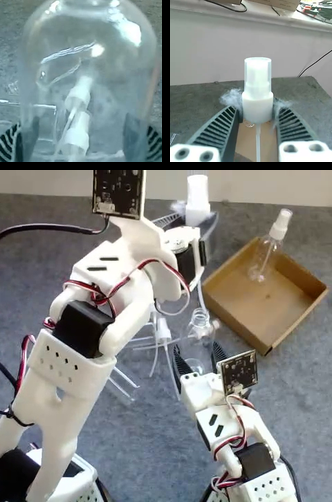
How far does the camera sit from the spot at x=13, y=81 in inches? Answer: ~12.4 inches
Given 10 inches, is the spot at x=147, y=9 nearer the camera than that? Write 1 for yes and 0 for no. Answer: 0
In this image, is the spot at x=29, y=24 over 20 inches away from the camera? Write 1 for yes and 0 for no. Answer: 0
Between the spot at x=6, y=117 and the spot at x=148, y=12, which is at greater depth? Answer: The spot at x=148, y=12
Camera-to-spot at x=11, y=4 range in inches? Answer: ~17.8 inches
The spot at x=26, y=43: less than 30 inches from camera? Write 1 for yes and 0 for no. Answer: 1
